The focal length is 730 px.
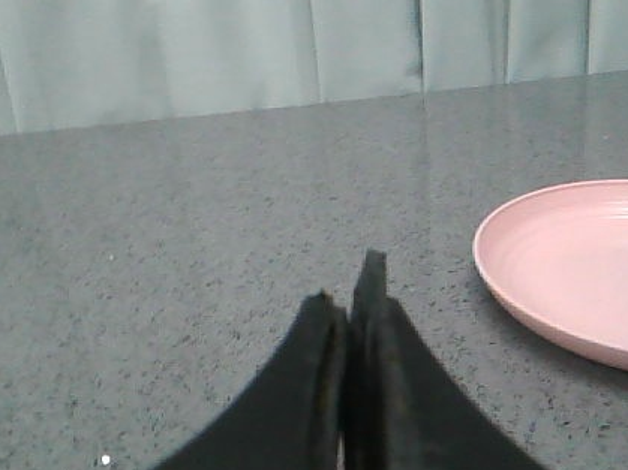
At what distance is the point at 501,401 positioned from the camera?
341 millimetres

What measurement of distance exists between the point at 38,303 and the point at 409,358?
0.415 m

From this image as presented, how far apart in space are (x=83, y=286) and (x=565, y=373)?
29.8 centimetres

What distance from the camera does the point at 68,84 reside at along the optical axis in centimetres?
77.0

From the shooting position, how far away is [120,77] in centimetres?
77.3

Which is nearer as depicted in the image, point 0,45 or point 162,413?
point 162,413

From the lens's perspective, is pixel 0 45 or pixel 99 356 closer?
pixel 99 356

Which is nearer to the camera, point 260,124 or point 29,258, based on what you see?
point 29,258

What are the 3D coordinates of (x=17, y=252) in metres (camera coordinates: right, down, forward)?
(-0.208, 0.011, 0.538)

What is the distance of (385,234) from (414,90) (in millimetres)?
350

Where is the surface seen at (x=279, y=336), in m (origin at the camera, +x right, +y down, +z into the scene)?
(-0.019, 0.055, 0.407)

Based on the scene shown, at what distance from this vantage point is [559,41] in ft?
2.633

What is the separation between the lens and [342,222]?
0.527 metres

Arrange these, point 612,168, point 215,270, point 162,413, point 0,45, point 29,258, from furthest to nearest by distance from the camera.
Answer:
point 0,45
point 612,168
point 29,258
point 215,270
point 162,413

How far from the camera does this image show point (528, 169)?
1.901ft

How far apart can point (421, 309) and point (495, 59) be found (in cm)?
47.3

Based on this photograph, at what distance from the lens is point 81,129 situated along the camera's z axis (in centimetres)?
79.1

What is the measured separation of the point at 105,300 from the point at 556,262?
27.5 centimetres

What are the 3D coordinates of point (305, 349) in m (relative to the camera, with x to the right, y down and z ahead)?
(-0.001, 0.015, 0.101)

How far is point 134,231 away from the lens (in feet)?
1.802

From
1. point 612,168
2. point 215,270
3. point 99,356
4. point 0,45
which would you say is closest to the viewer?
point 99,356

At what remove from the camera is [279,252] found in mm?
495
